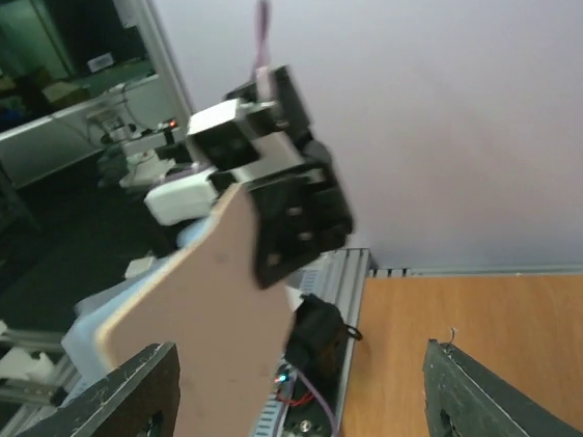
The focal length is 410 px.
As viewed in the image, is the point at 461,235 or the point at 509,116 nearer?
the point at 509,116

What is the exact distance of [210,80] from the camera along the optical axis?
0.741 m

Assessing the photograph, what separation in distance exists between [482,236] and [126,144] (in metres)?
0.779

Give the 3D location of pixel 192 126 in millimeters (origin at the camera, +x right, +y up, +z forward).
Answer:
(-69, 64, 286)

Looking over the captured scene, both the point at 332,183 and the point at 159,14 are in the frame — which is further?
the point at 159,14

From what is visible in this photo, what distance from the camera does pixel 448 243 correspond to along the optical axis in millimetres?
809

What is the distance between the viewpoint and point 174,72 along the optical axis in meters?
0.739

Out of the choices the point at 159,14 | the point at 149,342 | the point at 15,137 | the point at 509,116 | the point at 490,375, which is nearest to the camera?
the point at 490,375

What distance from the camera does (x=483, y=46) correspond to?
59.1 cm

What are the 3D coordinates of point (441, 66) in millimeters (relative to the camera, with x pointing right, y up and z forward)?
(232, 234, 624)

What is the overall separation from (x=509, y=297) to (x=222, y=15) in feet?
2.205

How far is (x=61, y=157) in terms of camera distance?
0.886 meters

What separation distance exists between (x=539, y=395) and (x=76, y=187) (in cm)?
445.3

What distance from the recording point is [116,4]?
782 mm

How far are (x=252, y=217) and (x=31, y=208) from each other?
14.019 ft

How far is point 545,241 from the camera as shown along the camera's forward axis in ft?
2.456

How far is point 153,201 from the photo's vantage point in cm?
55.7

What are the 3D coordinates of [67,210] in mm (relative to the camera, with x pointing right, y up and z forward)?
(-2030, 75, 3720)

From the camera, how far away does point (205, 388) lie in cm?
18.5

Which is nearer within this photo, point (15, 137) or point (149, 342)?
point (149, 342)

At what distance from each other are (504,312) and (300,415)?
36.8 centimetres

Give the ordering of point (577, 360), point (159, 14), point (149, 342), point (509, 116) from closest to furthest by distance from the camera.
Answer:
point (149, 342), point (577, 360), point (509, 116), point (159, 14)

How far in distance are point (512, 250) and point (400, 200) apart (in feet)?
0.784
